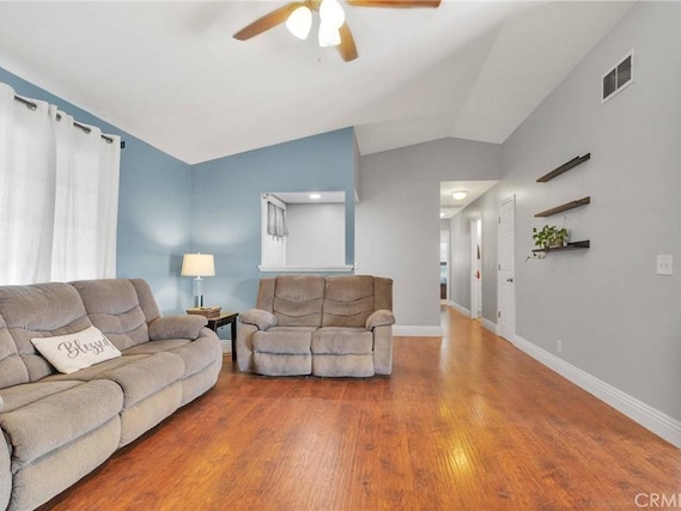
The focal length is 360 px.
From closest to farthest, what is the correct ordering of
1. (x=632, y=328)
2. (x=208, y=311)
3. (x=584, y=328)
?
(x=632, y=328) → (x=584, y=328) → (x=208, y=311)

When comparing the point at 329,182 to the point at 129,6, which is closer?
the point at 129,6

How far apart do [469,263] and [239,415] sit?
6.12 meters

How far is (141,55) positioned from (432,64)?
7.95 ft

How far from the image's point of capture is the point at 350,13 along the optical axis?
2.51 m

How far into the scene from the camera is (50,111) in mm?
2624

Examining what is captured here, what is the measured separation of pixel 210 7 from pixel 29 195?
1.76 metres

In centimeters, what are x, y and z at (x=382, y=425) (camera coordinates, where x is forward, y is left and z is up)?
(241, -28, -113)

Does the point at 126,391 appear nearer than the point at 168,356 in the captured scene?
Yes

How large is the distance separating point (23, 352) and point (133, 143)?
2.31 m

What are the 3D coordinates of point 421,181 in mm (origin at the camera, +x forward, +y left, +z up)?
(5676, -1281, 1167)

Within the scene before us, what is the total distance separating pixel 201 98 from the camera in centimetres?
323

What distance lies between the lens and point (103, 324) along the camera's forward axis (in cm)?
267

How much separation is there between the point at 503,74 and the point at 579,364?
9.44ft

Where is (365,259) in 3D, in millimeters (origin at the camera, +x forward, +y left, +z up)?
(5723, -400, -56)

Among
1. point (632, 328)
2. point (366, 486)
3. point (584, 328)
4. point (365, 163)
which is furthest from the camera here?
point (365, 163)

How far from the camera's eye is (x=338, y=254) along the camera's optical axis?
705 centimetres

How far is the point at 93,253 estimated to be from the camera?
306 cm

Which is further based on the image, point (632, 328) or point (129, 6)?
point (632, 328)

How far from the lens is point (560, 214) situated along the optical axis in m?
3.58

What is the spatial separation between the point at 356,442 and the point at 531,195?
3.56 meters

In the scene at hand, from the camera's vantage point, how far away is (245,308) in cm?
465

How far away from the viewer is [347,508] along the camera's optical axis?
1.59 metres
